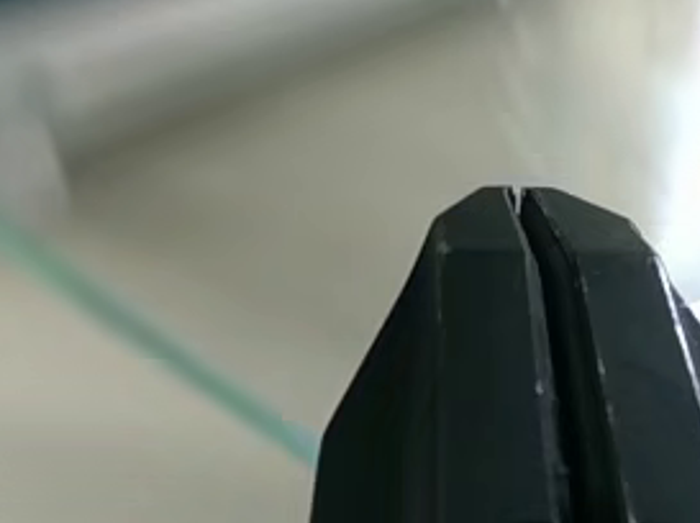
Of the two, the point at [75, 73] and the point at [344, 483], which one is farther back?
point at [75, 73]
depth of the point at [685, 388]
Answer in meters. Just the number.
0.07
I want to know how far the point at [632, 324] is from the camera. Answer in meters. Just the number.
0.07
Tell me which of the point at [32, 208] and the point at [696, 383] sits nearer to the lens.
point at [696, 383]
